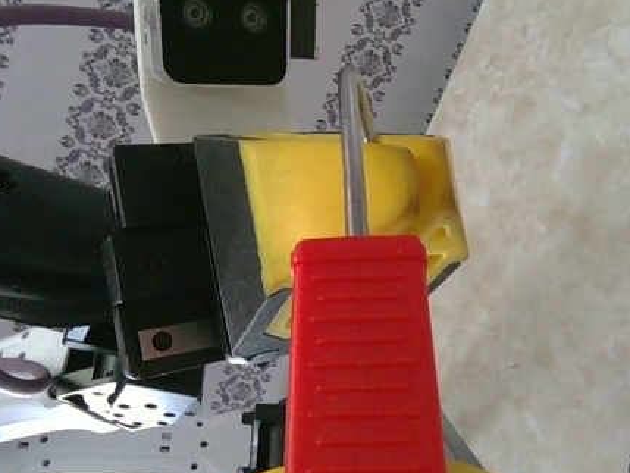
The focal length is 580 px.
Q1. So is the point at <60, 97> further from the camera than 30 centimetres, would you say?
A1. Yes.

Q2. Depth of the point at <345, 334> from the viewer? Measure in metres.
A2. 0.079

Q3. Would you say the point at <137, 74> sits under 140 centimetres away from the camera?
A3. Yes.

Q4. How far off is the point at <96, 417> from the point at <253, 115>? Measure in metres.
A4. 0.202

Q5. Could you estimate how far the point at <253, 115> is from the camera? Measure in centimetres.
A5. 19.4

